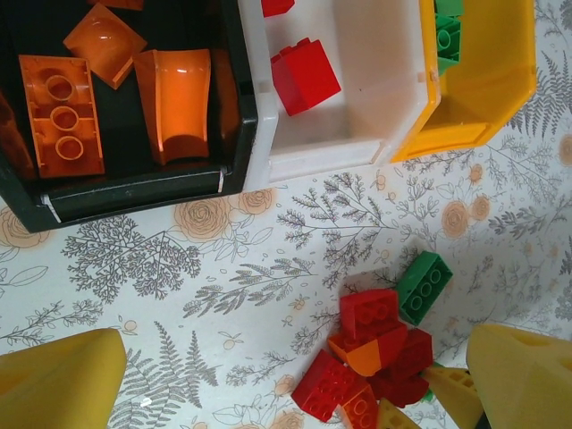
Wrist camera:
If the wrist turned the camera away from the black bin at x=133, y=192, would it be turning left or right?

right

Suppose a fan blew on the yellow bin at x=483, y=89 from the side that faces away from the centre of the picture. Which way would it get pushed, left or right?

left

Suppose the picture is rotated 270 degrees counterclockwise. Is the white bin at x=375, y=71 then in the top or bottom half?

bottom

